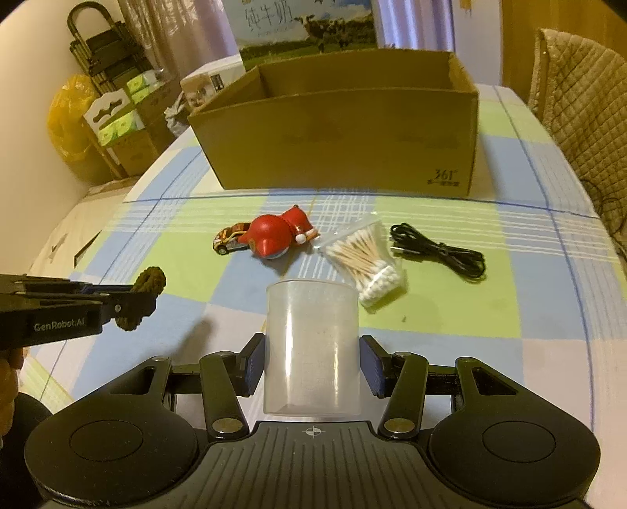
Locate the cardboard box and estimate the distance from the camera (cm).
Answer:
(341, 144), 29.5 cm

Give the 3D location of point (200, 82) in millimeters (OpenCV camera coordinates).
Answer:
(-255, -429, 531)

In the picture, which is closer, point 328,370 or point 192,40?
point 328,370

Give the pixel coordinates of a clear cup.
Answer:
(311, 345)

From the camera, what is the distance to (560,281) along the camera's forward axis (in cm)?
20.9

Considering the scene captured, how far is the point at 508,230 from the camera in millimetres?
262

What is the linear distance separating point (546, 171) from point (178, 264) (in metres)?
0.51

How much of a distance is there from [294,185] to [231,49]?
1539 mm

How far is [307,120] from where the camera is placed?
0.28 metres

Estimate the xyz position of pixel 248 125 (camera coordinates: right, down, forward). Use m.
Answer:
(-0.074, -0.168, 0.302)

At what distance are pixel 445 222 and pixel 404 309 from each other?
116 mm

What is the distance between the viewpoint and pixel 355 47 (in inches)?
15.85

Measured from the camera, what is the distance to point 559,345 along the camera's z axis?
0.579 feet

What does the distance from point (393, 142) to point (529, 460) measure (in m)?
0.29

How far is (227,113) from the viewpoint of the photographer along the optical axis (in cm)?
29.5

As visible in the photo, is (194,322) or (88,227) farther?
(88,227)

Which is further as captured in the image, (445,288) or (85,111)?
(85,111)

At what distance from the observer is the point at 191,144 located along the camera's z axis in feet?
1.84

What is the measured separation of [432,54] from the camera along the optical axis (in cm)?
32.4
